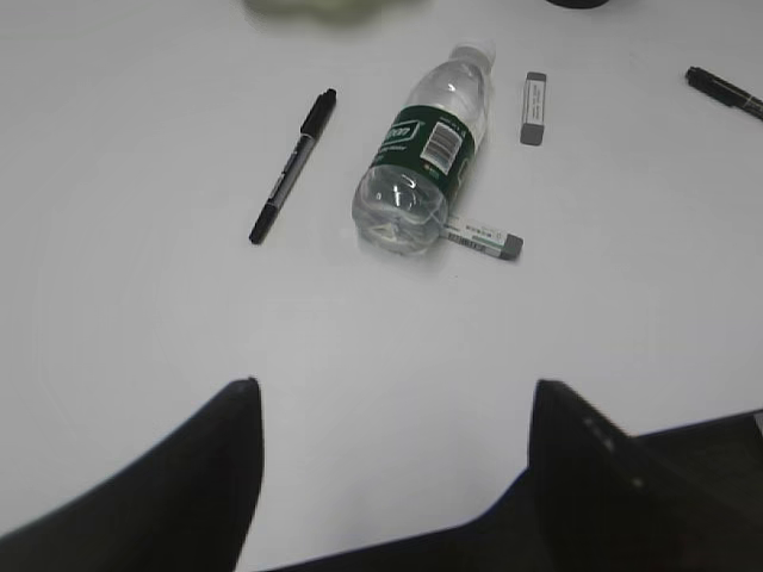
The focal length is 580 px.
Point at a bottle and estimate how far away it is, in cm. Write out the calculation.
Pixel: (411, 181)
Edge pixels: (392, 126), (471, 160)
Apparent size = sqrt((471 - 392)**2 + (160 - 126)**2) = 86 px
Real size ~ 5.5 cm
Distance = focal length * real size / apparent size = 580 * 5.5 / 86 = 37.1 cm
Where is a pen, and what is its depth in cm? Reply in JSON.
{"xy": [311, 130], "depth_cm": 42.2}
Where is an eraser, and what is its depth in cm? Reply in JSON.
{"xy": [533, 112], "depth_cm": 43.5}
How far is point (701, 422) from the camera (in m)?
0.335
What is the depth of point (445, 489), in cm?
31.4
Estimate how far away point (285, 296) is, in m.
0.367
